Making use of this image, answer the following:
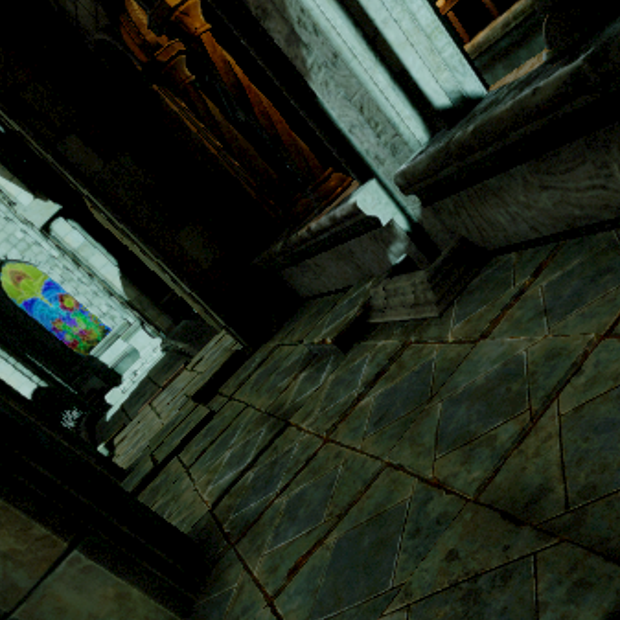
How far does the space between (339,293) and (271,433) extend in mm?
2366

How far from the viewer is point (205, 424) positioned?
639cm

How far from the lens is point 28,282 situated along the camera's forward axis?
3282 cm

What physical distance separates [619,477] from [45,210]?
802 inches

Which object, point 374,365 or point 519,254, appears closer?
point 519,254

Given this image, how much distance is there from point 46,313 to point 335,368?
31.5 m

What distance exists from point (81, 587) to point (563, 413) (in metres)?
2.40

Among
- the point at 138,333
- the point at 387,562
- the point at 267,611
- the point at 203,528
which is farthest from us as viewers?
the point at 138,333

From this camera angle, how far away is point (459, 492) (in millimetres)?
2038

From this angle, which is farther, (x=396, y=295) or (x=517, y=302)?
(x=396, y=295)

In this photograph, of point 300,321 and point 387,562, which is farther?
point 300,321

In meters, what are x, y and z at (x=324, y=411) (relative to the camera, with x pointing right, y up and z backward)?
(0.10, -0.66, -3.79)

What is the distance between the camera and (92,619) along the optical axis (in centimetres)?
285

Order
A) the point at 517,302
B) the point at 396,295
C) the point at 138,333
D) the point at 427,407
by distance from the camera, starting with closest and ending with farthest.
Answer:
the point at 427,407 → the point at 517,302 → the point at 396,295 → the point at 138,333

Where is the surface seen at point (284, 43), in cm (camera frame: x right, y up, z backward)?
(-11, 158, -405)

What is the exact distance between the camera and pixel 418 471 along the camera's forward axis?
2366 mm

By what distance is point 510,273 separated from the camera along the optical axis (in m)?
3.25

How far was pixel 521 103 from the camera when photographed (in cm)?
252

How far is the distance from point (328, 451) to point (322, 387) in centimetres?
94

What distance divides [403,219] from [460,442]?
2.40m

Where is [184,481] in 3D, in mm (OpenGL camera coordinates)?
(-1085, -1525, -5241)

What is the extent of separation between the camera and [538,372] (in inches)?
87.9

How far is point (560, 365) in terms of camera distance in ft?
7.07
